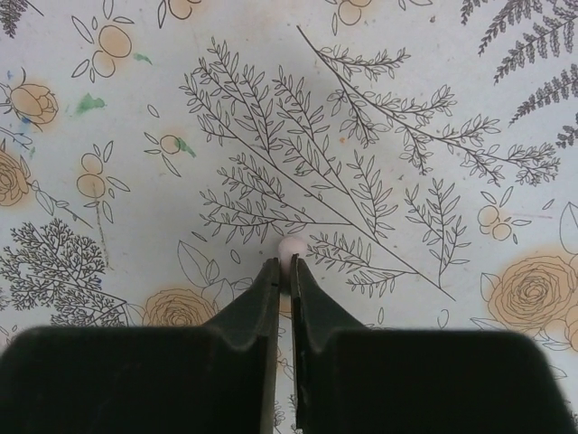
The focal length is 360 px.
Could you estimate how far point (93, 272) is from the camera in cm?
17.1

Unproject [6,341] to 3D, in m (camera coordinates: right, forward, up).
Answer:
(-0.151, 0.187, -0.064)

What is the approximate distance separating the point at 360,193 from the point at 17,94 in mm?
148

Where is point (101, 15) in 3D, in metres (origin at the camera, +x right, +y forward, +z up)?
(-0.071, 0.133, 0.078)

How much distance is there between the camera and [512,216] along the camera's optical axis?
0.154 m

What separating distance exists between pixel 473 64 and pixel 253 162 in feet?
0.308

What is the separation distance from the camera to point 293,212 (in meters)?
0.157

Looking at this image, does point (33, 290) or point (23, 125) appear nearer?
point (23, 125)

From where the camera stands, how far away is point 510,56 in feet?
0.437

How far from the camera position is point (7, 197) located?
0.159m

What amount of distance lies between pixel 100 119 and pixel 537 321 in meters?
0.221

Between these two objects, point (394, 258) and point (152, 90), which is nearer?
point (152, 90)

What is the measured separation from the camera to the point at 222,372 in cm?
4.2

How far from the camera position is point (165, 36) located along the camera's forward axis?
135 millimetres

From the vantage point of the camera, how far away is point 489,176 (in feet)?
0.488

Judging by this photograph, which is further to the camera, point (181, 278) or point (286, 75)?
point (181, 278)

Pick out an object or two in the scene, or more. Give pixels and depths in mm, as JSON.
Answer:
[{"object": "pale earbud", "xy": [290, 250], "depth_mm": 160}]

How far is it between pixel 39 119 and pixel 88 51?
0.037 meters
